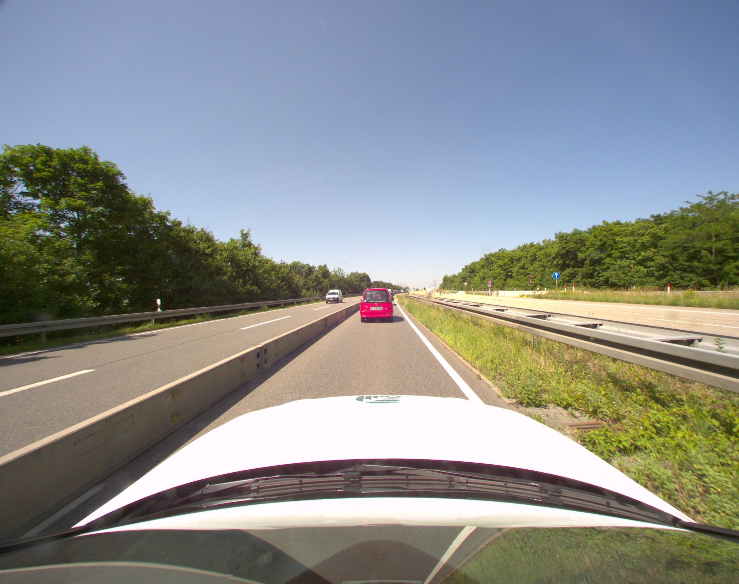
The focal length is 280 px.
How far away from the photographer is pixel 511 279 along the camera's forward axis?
6501 centimetres

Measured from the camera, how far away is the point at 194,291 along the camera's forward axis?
1807 centimetres

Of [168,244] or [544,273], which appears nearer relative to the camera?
[168,244]

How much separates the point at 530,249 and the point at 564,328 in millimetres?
61018

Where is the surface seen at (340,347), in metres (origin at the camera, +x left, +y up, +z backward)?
(0.92, -1.55, -7.55)

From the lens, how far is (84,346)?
8355 mm

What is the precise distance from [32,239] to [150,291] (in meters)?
5.19

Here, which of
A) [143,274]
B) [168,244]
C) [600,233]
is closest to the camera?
[143,274]

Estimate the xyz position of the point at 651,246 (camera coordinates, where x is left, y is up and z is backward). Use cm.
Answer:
(-3407, 529, -3401)

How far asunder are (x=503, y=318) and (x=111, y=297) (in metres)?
17.1

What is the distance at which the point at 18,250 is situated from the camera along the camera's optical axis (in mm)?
10200

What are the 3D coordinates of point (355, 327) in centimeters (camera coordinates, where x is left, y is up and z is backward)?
(78, -153, -1159)

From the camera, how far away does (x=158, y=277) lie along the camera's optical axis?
16273 mm

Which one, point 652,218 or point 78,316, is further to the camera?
point 652,218

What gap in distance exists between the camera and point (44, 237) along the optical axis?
1288cm

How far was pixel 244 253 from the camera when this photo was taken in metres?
28.3

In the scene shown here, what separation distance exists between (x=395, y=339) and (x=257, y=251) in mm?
25994

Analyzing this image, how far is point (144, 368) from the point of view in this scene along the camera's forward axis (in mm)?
5621

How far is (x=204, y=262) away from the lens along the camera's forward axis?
22.7 metres

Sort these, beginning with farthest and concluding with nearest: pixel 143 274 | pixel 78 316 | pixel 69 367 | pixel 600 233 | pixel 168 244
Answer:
pixel 600 233, pixel 168 244, pixel 143 274, pixel 78 316, pixel 69 367

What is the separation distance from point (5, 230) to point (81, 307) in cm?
365

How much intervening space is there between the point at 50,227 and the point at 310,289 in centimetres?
3549
